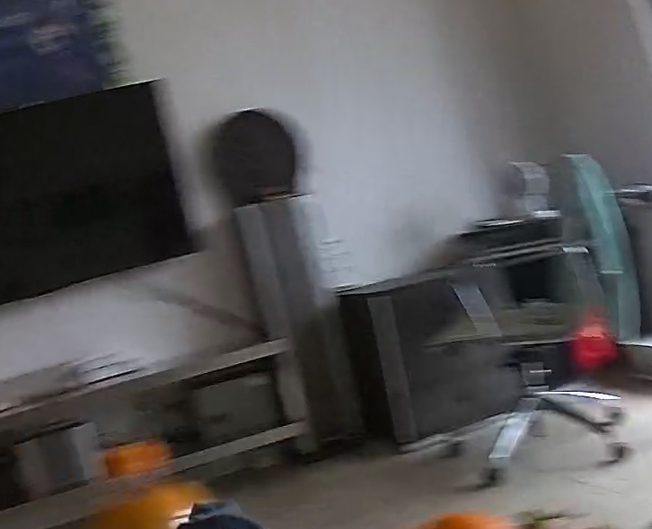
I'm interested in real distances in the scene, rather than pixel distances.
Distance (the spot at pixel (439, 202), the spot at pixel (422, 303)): 0.69 meters
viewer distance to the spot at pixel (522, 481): 1.81 meters
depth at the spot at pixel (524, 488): 1.78 meters
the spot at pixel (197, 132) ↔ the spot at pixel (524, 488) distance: 1.73 meters
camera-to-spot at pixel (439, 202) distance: 2.90 meters
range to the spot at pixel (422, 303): 2.37 meters
